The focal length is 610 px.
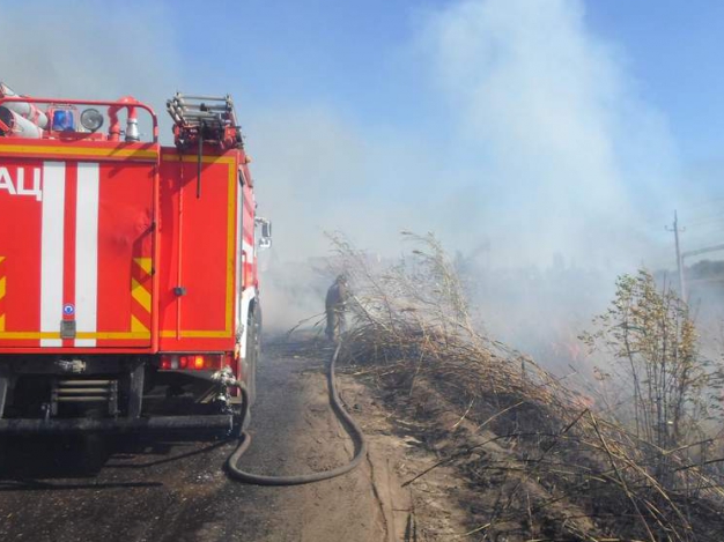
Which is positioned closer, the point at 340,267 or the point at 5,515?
the point at 5,515

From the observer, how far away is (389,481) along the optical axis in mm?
5066

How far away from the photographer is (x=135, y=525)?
4.27 metres

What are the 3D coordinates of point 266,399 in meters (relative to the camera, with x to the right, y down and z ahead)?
(-1.28, 1.74, 8.33)

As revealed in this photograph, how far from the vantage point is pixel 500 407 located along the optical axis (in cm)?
670

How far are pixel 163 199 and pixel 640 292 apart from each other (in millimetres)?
4232

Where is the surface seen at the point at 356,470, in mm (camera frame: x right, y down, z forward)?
(-42, 1739, 5314)

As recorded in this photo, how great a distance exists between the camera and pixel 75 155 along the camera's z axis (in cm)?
485

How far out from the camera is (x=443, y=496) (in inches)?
183

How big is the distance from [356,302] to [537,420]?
6.17 m

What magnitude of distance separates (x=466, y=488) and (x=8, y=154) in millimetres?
4358

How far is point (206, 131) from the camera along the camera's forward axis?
193 inches

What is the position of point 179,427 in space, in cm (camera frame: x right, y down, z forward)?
(-146, 126, 498)

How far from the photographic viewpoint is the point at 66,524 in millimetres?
4274

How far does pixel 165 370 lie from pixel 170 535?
4.49ft

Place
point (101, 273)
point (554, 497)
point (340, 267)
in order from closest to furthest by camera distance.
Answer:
point (554, 497) < point (101, 273) < point (340, 267)

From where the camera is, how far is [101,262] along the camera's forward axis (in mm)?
4901

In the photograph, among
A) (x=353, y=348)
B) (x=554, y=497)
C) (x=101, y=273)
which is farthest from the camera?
(x=353, y=348)

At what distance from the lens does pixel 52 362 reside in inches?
193

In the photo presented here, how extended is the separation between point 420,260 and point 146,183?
6.89m

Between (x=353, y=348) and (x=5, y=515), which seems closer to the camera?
(x=5, y=515)

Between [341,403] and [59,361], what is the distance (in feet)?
12.2

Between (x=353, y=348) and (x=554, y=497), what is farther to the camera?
(x=353, y=348)
